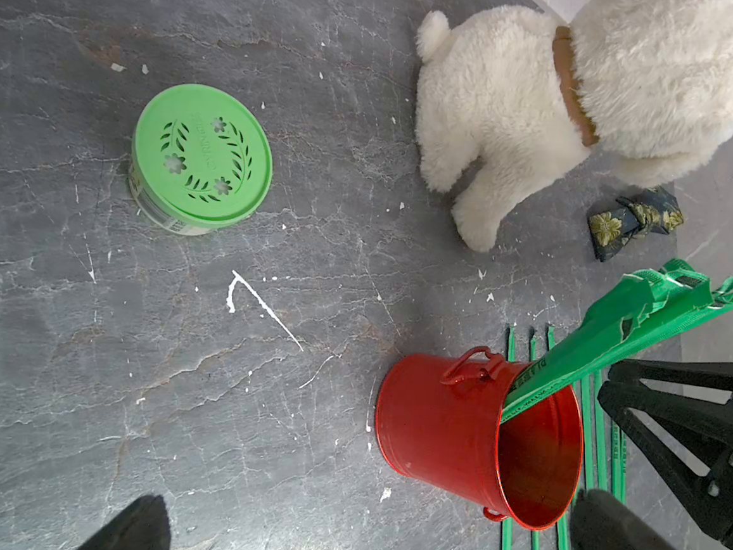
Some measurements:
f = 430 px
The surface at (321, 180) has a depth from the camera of 0.315 metres.
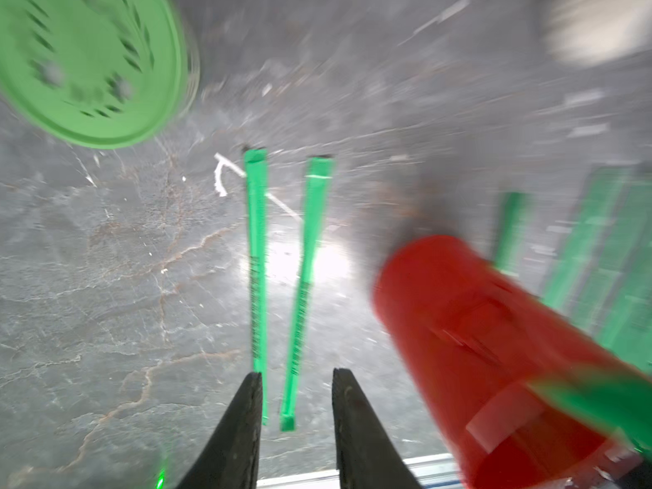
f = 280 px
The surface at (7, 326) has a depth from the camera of 0.176 metres.
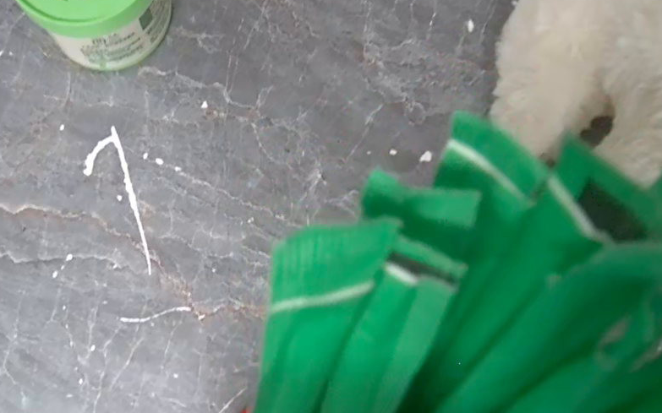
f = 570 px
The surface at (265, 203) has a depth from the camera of 0.270 metres.
